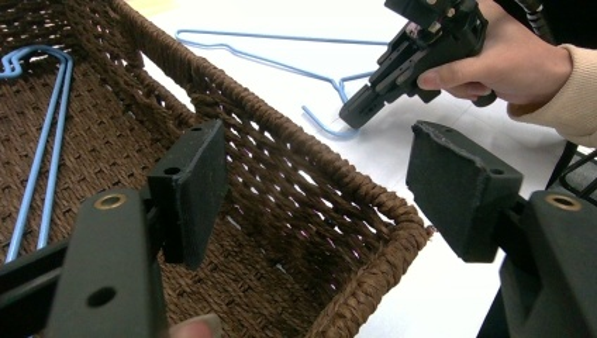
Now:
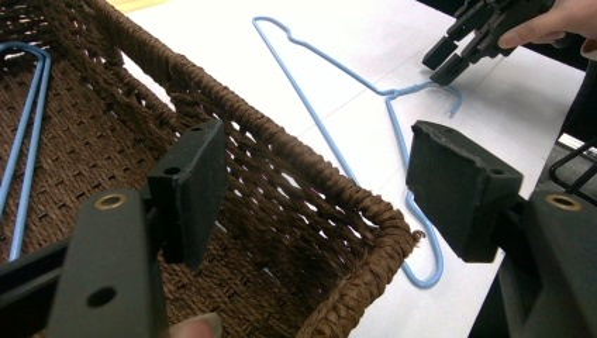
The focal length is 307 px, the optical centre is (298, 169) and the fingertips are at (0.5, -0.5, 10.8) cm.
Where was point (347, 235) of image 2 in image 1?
[362, 231]
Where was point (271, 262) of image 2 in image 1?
[284, 259]
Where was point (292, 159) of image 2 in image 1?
[310, 157]
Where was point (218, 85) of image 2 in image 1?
[239, 86]
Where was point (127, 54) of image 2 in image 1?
[149, 57]
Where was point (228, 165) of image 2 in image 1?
[246, 164]
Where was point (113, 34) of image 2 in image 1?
[136, 38]
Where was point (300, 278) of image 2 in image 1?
[313, 273]
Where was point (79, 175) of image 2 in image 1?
[100, 172]
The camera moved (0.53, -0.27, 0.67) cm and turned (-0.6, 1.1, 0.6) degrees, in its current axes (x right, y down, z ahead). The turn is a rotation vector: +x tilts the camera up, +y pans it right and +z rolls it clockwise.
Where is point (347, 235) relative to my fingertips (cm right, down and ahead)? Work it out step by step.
In image 1: (362, 231)
Lens distortion: small
Without the rotation = (362, 231) rotated by (0.6, -1.1, -0.6) degrees = (356, 227)
Shift in x = 356 - 347 = 9 px, too small to triangulate
Depth by eye ≈ 12.8 cm
Right of the camera = (x - centre x) × depth / focal length = (347 - 298) × 12.8 / 307 = 2.0 cm
Down from the camera = (y - centre y) × depth / focal length = (235 - 169) × 12.8 / 307 = 2.8 cm
Offset = (right, down, depth) - fingertips = (2.0, 2.8, 12.8) - (0.5, -0.5, 10.8) = (1.5, 3.3, 2.0) cm
Between the fingers? no
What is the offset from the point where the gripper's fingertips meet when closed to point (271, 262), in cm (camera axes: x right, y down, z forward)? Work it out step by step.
In image 1: (284, 259)
Lens distortion: small
Without the rotation = (284, 259) rotated by (0.6, -1.1, -0.6) degrees = (279, 256)
Shift in x = 279 - 271 = 8 px, too small to triangulate
Depth by eye ≈ 20.4 cm
Right of the camera = (x - centre x) × depth / focal length = (271 - 298) × 20.4 / 307 = -1.8 cm
Down from the camera = (y - centre y) × depth / focal length = (262 - 169) × 20.4 / 307 = 6.2 cm
Offset = (right, down, depth) - fingertips = (-1.8, 6.2, 20.4) - (0.5, -0.5, 10.8) = (-2.3, 6.7, 9.6) cm
Between the fingers? no
